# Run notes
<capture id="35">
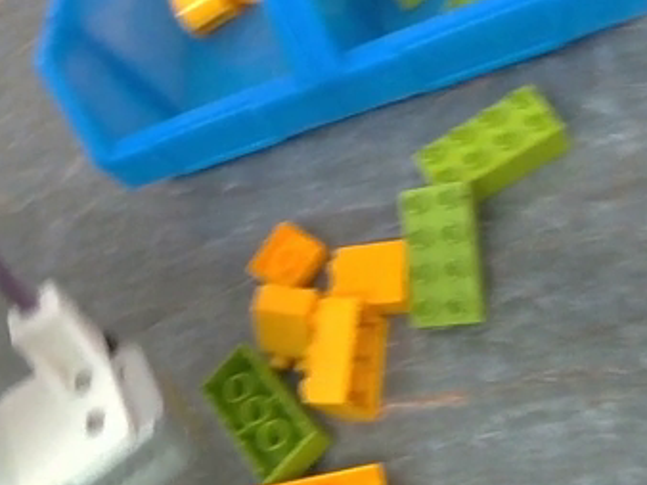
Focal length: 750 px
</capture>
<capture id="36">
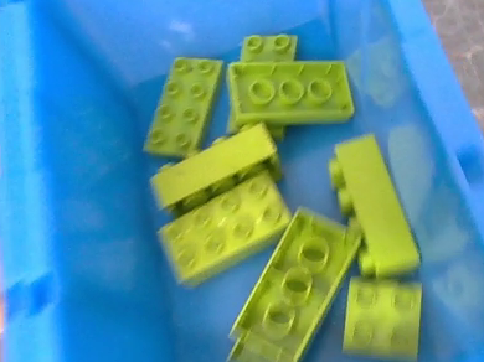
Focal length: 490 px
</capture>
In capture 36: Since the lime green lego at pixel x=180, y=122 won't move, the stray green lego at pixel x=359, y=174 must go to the left in the image to meet it.
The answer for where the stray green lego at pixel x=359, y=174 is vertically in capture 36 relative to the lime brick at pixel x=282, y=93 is down.
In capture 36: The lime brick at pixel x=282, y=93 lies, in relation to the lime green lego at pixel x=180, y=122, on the right side of it in the image.
